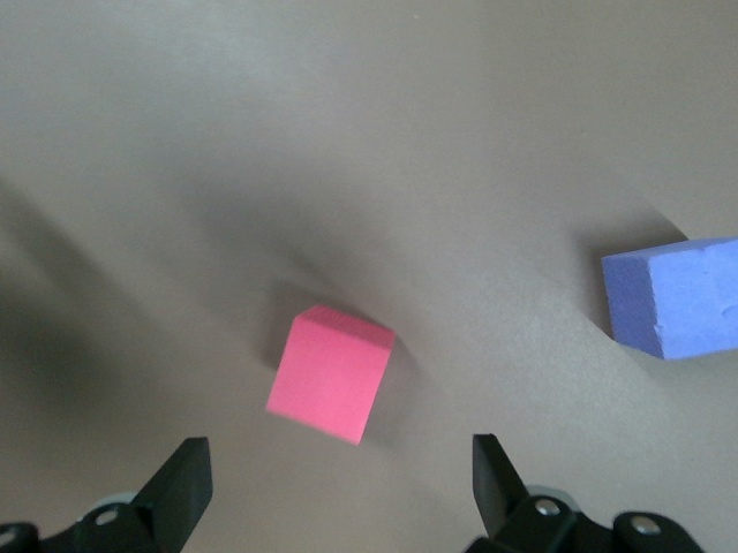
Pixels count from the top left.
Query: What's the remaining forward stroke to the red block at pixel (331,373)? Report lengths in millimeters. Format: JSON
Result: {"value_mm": 94}
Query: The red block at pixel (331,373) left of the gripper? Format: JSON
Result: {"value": true}
